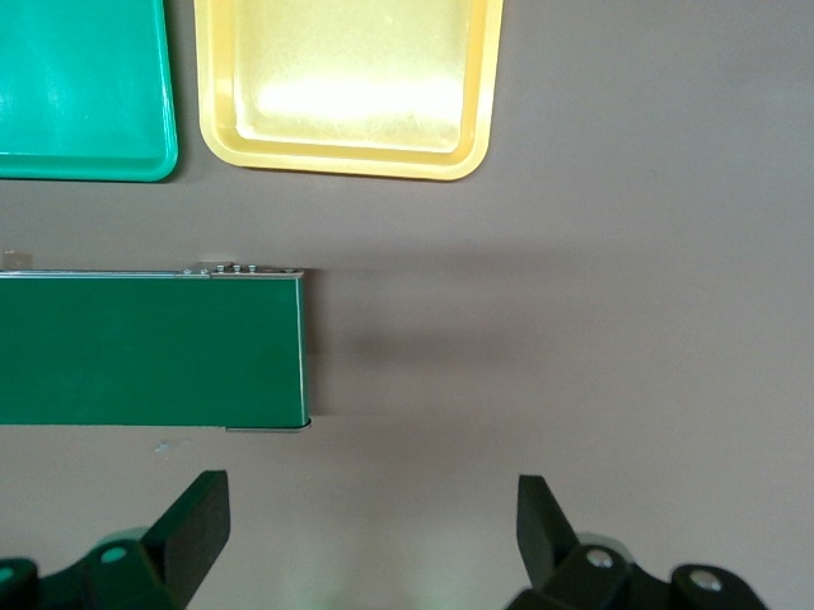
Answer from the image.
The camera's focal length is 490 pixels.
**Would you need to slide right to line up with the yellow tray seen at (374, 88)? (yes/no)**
No

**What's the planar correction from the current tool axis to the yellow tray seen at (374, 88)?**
Left 20 millimeters, then up 230 millimeters

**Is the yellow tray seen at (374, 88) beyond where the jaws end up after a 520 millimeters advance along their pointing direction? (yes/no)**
No

